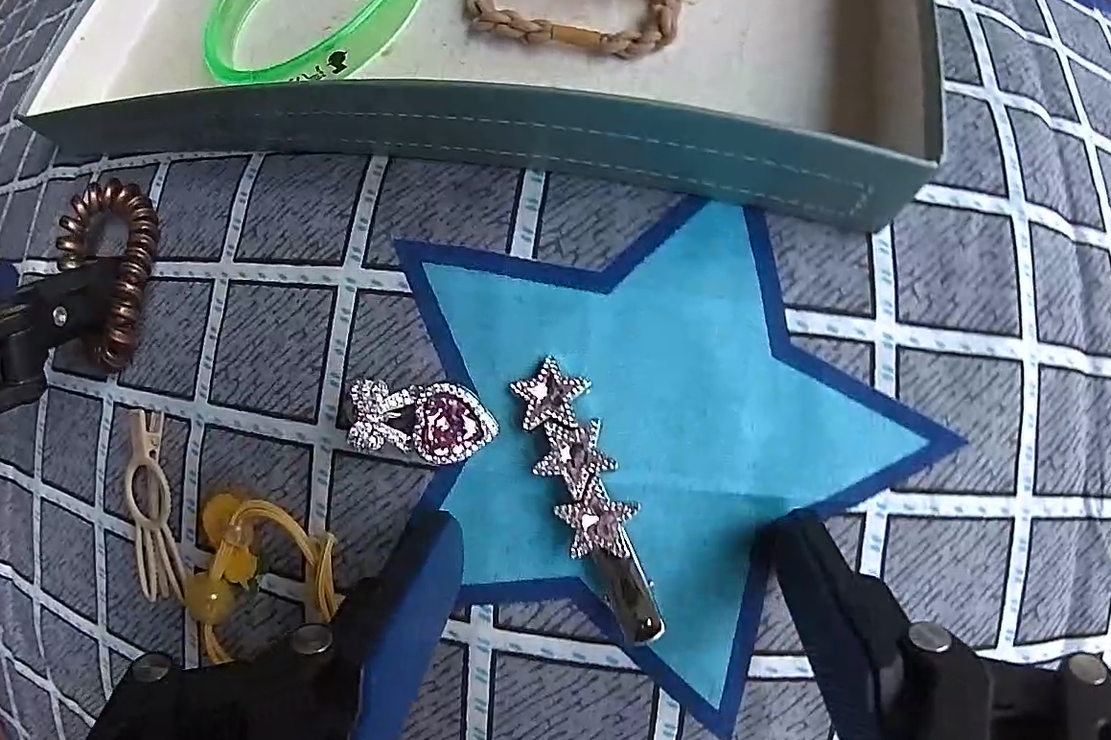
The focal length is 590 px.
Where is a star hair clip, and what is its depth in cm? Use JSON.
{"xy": [571, 455], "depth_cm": 12.1}
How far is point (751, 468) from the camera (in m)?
0.124
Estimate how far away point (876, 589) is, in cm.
8.4
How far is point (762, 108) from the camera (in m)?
0.134
